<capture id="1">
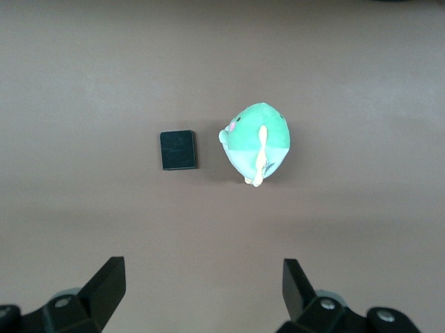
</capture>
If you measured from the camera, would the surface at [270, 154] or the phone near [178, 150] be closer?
The surface at [270, 154].
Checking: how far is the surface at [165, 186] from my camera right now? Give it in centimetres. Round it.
Roughly 61 cm.
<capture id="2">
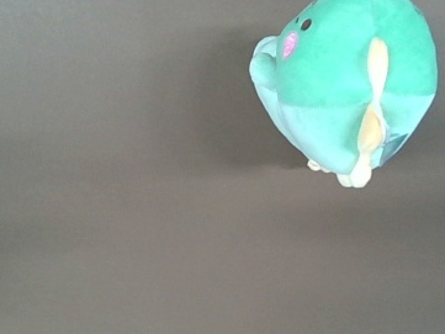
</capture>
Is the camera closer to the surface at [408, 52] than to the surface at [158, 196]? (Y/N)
Y.
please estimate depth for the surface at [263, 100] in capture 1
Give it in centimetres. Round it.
Roughly 58 cm.
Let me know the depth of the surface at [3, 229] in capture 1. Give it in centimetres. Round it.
Roughly 63 cm.
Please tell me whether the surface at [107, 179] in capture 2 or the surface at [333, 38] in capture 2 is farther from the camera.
The surface at [107, 179] in capture 2.
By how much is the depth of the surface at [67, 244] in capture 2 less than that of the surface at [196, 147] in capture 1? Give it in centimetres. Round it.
8 cm.
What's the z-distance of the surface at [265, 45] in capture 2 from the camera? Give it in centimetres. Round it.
Roughly 40 cm.
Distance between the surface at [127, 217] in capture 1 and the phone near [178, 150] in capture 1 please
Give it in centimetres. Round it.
Roughly 20 cm.
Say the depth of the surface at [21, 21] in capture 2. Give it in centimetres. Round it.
Roughly 45 cm.
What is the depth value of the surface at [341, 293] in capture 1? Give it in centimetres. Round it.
Roughly 64 cm.
